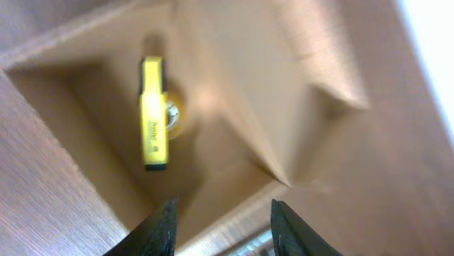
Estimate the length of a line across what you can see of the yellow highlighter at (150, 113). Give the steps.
Actual size: about 2.6 cm
Opposite edges: (140, 113), (165, 113)
Size in pixels = 165 - 140 = 25 px
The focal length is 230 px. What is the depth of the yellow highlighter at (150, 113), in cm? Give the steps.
Distance from the camera = focal length * actual size / size in pixels = 230 * 2.6 / 25 = 23.9 cm
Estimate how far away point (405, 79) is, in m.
0.384
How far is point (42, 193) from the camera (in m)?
0.261
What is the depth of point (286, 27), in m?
0.316
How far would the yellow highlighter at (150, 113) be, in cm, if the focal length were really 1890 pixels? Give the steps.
Distance from the camera = focal length * actual size / size in pixels = 1890 * 2.6 / 25 = 196.6 cm
